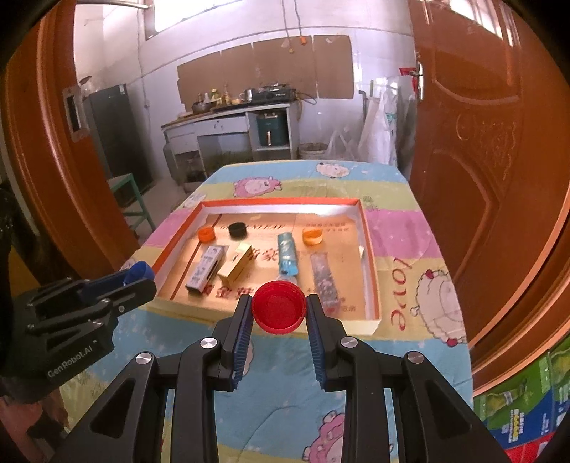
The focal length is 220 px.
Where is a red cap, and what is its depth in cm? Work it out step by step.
Pixel: (278, 304)
Edge pixels: (278, 280), (278, 334)
Size in pixels = 334 − 280 = 54 px
Physical size ≈ 3.0 cm
Distance = focal length × physical size / size in pixels = 220 × 3.0 / 54 = 12.2 cm
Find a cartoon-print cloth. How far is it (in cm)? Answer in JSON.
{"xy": [280, 417], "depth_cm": 15.4}
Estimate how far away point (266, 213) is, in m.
0.40
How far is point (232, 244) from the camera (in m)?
0.34
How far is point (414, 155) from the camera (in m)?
0.85
